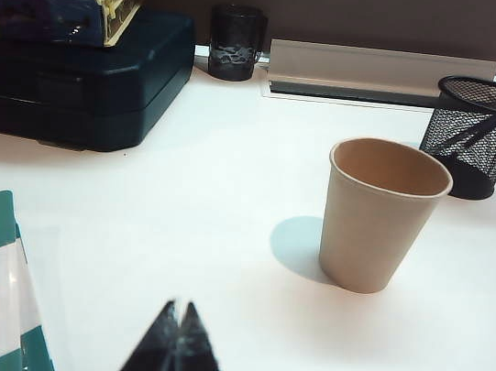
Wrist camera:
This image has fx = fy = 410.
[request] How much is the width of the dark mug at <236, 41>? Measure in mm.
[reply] Around 85 mm.
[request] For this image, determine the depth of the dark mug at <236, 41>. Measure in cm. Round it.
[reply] Around 62 cm.
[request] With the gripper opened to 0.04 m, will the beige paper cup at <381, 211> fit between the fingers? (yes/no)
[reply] No.
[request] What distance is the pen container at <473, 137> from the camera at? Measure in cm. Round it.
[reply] Around 39 cm.
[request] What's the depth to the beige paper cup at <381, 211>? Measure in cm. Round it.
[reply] Around 25 cm.
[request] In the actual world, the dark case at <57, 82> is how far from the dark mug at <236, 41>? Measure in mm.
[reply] Around 305 mm.
